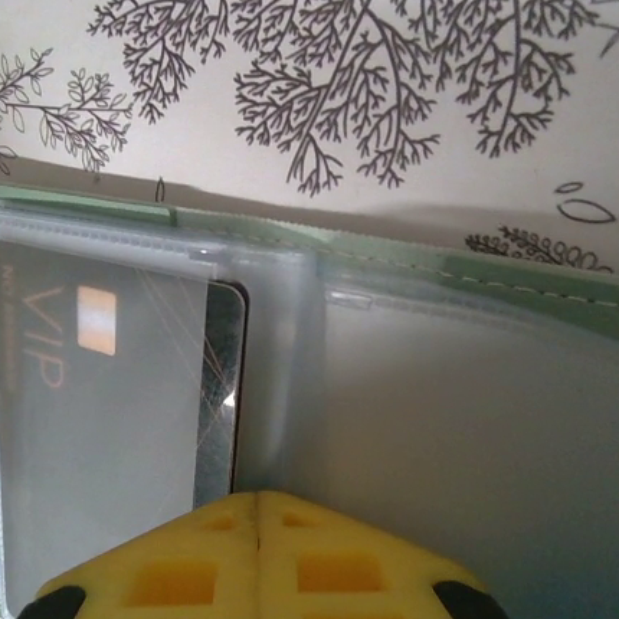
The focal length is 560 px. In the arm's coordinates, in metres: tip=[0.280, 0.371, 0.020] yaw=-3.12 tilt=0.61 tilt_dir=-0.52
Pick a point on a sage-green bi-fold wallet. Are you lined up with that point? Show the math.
Sage-green bi-fold wallet: at (500, 412)
Spot straight below the gripper: (271, 506)
Error right in the image ≈ 0.036 m
Error up in the image ≈ 0.022 m
Image right, in the arm's axes = (cos(yaw), sin(yaw)) = (cos(-3.12), sin(-3.12)) = (-1.000, -0.022)
Image up, in the arm's axes = (-sin(yaw), cos(yaw)) = (0.022, -1.000)
Move = error right × image right + error up × image up = 0.036 × (-1.000, -0.022) + 0.022 × (0.022, -1.000) = (-0.036, -0.023) m
New position = tip + move = (0.280, 0.371) + (-0.036, -0.023) = (0.244, 0.348) m
Distance to move = √((-0.036)² + (-0.023)²) = 0.043 m
Lined up (within 0.02 m)? 0.043 ≥ 0.02, so no
